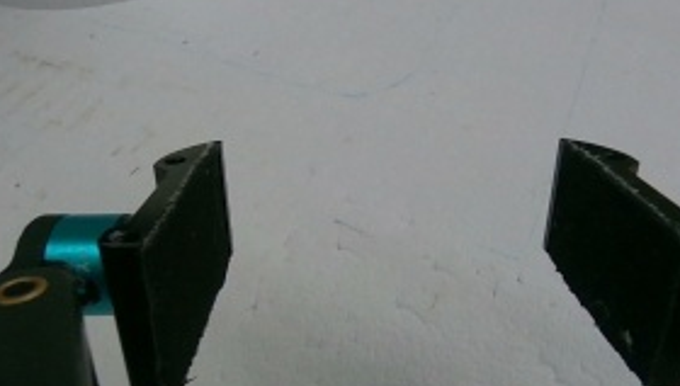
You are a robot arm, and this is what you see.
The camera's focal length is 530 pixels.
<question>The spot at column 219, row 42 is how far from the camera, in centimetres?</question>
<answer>26.6 cm</answer>
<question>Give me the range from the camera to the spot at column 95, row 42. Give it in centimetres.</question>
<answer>26.8 cm</answer>
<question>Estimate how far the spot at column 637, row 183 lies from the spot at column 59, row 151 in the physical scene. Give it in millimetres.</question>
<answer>209 mm</answer>
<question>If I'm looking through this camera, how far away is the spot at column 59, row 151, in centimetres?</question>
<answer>21.6 cm</answer>
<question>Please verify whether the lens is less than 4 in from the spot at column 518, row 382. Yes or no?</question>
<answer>No</answer>
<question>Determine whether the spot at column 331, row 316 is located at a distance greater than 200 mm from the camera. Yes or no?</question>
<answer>No</answer>
